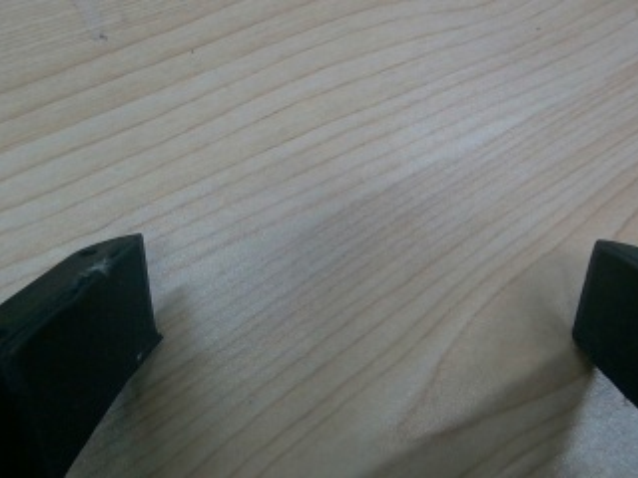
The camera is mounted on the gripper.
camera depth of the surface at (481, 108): 12 cm
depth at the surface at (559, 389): 10 cm
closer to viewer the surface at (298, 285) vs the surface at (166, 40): The surface at (298, 285)
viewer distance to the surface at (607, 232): 11 cm
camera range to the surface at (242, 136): 12 cm
